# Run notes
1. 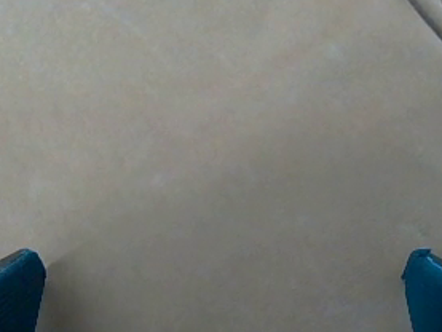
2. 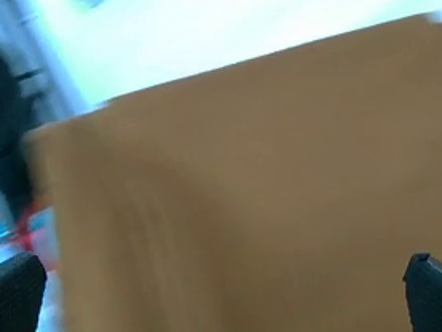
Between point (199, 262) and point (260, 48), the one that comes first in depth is point (199, 262).
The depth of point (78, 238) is 29.1 centimetres.
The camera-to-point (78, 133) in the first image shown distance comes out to 17.1 centimetres.
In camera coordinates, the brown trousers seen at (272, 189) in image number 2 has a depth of 31.8 centimetres.
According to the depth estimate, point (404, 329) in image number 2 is 29.0 centimetres from the camera.
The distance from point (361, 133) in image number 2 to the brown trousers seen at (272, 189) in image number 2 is 5.5 centimetres.
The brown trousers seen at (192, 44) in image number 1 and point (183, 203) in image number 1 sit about 5.0 centimetres from each other.
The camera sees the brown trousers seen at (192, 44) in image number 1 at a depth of 18.2 centimetres.
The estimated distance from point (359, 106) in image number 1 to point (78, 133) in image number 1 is 7.7 centimetres.
